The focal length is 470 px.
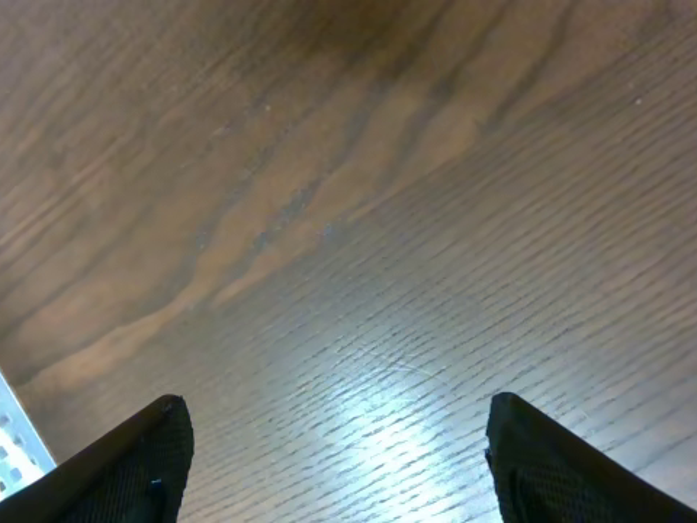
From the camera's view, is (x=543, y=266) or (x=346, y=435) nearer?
(x=543, y=266)

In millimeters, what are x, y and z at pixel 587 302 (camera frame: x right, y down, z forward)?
(99, 17, 198)

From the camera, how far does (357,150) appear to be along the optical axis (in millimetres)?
200

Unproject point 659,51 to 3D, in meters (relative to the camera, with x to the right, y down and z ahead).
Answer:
(0.116, -0.078, 0.178)

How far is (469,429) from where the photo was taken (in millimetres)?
216

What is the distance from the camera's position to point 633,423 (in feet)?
0.672

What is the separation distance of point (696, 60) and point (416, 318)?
0.144 meters

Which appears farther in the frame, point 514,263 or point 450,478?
point 450,478

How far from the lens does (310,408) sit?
8.88 inches

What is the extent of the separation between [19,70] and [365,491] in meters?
0.261

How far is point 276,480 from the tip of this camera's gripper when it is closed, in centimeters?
16.3

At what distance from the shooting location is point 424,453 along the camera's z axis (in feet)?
0.726

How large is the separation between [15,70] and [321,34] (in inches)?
5.85

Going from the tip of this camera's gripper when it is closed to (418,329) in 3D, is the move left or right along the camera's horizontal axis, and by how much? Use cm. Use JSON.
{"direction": "right", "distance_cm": 3.5}

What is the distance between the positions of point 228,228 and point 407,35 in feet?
0.367

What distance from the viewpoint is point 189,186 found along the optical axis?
0.214m

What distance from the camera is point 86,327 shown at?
0.235 m

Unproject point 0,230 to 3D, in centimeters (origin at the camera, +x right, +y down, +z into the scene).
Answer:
(-17.8, -1.6, 23.2)

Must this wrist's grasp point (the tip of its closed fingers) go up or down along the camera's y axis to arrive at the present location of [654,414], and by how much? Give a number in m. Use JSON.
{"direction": "down", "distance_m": 0.030}

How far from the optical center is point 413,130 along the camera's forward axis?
7.69 inches

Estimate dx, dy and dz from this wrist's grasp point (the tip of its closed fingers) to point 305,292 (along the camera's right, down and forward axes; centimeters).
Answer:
(-1.6, -2.0, 12.0)

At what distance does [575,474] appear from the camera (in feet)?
0.207

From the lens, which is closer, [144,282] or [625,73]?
[625,73]

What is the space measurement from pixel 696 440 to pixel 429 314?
0.123 m

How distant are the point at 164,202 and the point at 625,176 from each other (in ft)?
0.645
